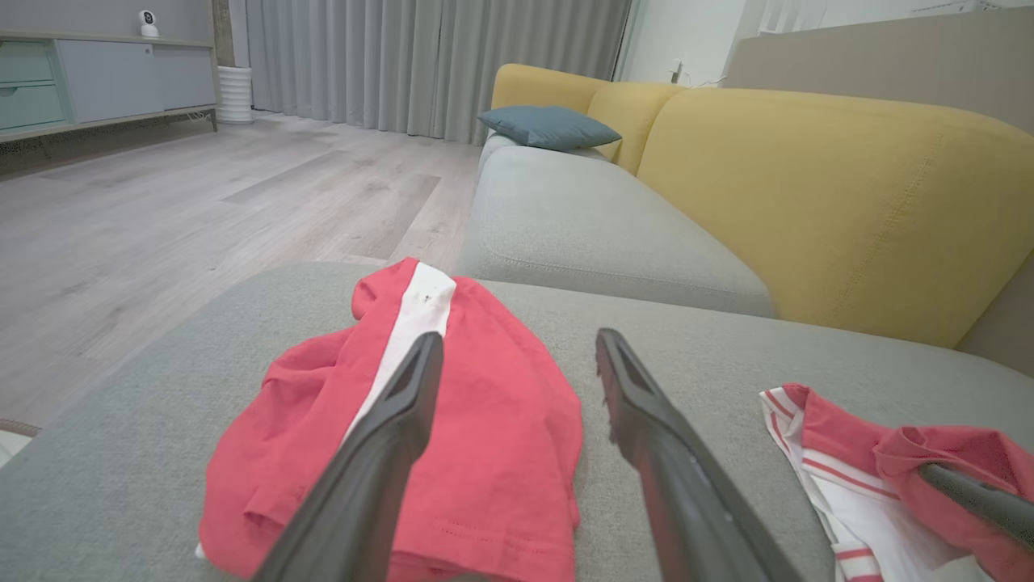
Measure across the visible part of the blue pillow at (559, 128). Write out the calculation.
Real size: about 54.8 cm
Endpoints: (489, 127), (613, 130)
Apparent size = sqrt((613 - 489)^2 + (130 - 127)^2) = 124 px
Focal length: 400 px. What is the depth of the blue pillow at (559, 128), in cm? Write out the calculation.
Distance from the camera = focal length * real size / apparent size = 400 * 54.8 / 124 = 176.8 cm
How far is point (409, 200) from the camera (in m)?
1.862
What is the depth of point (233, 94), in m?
2.626
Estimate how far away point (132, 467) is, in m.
0.208
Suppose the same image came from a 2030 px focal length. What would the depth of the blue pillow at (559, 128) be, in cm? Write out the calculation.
Distance from the camera = focal length * real size / apparent size = 2030 * 54.8 / 124 = 897.1 cm
